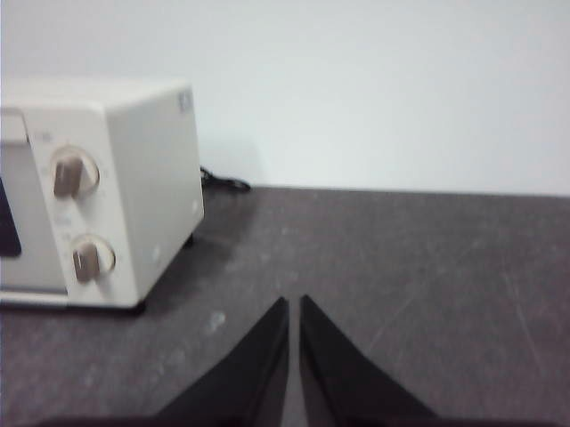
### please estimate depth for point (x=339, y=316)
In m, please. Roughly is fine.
Looks like 0.39 metres.

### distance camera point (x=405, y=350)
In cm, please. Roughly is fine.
Roughly 35 centimetres.

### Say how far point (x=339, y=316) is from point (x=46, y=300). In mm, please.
Around 269 millimetres.

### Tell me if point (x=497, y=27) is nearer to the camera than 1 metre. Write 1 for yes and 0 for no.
1

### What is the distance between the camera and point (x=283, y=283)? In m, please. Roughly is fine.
About 0.44 metres.

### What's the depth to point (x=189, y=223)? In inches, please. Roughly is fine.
19 inches or so.

